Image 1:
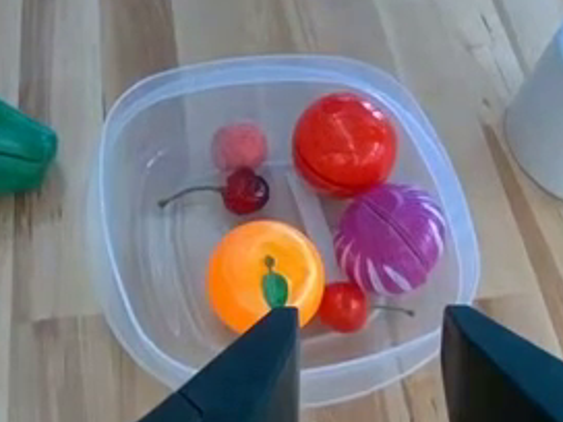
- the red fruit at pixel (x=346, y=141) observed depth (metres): 0.318
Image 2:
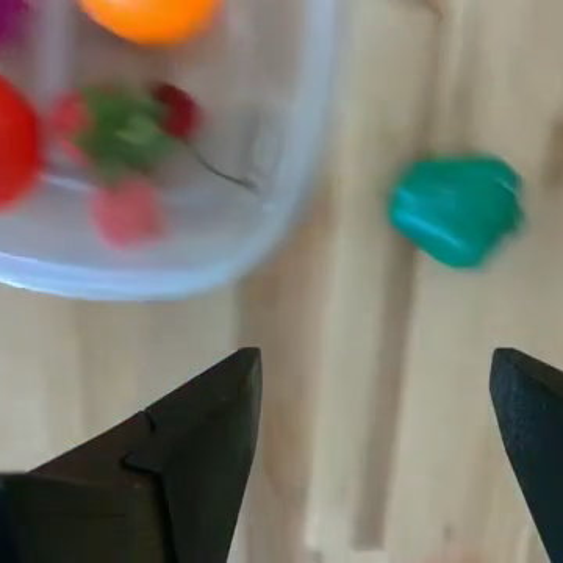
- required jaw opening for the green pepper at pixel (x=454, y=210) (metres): 0.053
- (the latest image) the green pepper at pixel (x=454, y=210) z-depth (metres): 0.207
